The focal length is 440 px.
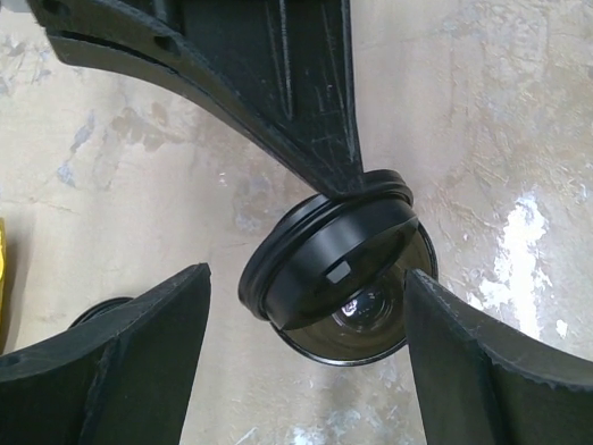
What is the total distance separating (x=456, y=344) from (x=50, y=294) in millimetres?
355

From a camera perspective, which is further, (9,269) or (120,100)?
(120,100)

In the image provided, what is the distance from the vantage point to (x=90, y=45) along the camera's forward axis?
154mm

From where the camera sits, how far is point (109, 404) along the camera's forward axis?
8.4cm

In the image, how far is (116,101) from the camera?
40.9cm

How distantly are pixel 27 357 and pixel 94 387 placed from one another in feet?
0.046

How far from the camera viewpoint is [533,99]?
1.046ft

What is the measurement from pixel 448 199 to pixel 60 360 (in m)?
0.280

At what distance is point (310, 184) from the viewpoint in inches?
6.38

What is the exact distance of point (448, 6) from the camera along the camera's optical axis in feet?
1.183

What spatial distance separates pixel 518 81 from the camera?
32.6 cm

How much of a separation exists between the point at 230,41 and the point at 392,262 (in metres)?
0.111

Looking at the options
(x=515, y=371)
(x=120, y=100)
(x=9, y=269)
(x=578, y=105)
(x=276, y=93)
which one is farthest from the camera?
(x=120, y=100)

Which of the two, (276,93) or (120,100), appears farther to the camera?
(120,100)

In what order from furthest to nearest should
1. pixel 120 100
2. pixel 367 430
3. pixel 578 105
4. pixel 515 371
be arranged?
pixel 120 100, pixel 578 105, pixel 367 430, pixel 515 371

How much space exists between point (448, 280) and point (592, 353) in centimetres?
9.7

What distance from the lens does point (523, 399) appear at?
0.061 m

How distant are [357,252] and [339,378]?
6.22 inches

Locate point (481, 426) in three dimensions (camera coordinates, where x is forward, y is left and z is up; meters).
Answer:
(0.077, -0.033, -0.036)

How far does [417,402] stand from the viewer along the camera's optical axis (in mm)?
278

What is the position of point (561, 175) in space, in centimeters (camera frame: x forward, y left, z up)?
(29.8, -18.8, 3.3)

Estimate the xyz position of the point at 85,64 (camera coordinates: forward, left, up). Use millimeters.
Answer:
(168, 78, 59)

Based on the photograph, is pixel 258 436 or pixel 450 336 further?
pixel 258 436
